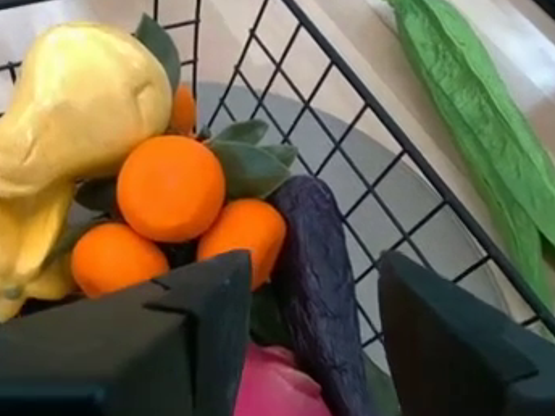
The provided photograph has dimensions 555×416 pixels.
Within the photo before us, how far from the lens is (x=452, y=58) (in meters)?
0.403

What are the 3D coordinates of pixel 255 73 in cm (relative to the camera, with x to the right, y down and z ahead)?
(-1.8, -10.8, 41.1)

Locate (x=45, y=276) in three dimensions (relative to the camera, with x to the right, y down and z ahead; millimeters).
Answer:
(-97, 29, 218)

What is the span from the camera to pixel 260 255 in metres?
0.199

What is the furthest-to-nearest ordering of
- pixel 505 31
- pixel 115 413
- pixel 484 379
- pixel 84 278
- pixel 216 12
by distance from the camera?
pixel 505 31
pixel 216 12
pixel 84 278
pixel 484 379
pixel 115 413

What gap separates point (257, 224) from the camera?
0.198 m

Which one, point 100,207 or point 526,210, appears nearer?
point 100,207

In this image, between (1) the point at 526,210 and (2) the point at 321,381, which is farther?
(1) the point at 526,210

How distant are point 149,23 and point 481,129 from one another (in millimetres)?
245

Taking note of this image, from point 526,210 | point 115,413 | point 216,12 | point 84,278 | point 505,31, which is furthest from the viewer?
point 505,31

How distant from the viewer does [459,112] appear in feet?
1.288

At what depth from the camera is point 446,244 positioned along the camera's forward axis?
0.365m

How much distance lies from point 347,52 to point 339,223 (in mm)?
251

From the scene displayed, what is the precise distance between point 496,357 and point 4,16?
42.8cm

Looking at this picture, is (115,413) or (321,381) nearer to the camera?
(115,413)

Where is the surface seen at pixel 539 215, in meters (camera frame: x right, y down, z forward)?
(0.171, 0.004, 0.343)

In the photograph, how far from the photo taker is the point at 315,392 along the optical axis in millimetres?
216

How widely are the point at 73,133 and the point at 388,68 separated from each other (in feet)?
1.026

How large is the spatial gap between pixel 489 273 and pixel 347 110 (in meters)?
0.160

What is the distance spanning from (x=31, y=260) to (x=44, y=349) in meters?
0.181

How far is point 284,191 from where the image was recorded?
0.234m

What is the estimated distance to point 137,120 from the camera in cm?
21.7

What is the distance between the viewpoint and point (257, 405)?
0.193 meters
